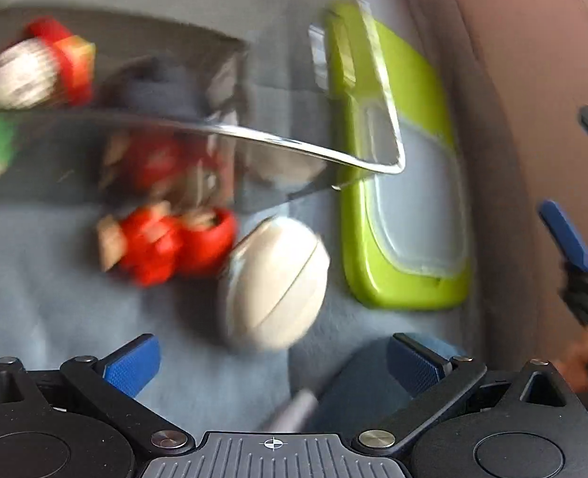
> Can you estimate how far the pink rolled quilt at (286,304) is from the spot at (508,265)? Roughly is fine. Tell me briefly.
I don't see the pink rolled quilt anywhere in the frame.
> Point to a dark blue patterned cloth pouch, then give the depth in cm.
The camera can't see the dark blue patterned cloth pouch from here.
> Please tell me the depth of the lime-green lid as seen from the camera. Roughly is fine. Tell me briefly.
About 37 centimetres.
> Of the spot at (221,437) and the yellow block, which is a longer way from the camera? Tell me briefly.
No yellow block in view, so I can't say.
